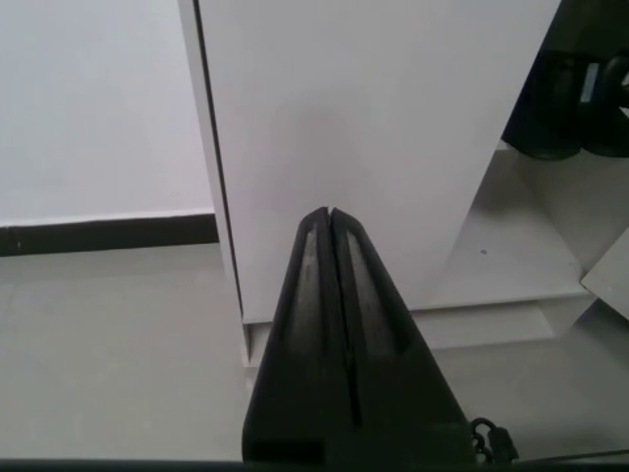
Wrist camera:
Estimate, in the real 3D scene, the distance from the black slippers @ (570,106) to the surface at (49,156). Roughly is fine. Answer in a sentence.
I get 57cm.
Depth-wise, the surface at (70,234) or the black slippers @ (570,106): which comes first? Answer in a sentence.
The black slippers @ (570,106) are closest.
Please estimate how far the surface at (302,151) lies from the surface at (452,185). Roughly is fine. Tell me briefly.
approx 13cm
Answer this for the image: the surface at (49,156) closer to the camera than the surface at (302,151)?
no
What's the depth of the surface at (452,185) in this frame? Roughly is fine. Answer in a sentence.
That's 34cm.
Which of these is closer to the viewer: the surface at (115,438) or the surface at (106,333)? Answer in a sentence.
The surface at (115,438) is in front.
